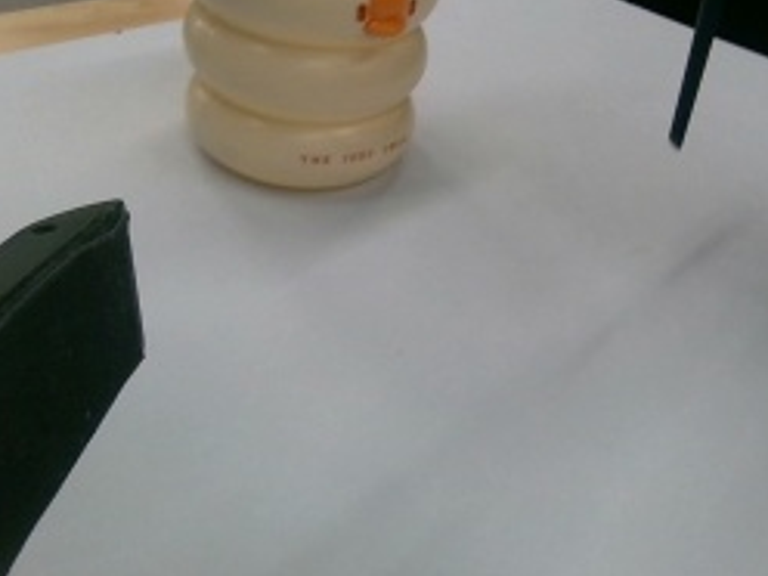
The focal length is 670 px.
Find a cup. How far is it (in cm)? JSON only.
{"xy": [305, 38], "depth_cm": 24.5}
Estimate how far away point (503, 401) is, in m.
0.22
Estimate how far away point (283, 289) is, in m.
0.24
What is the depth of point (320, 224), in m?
0.28
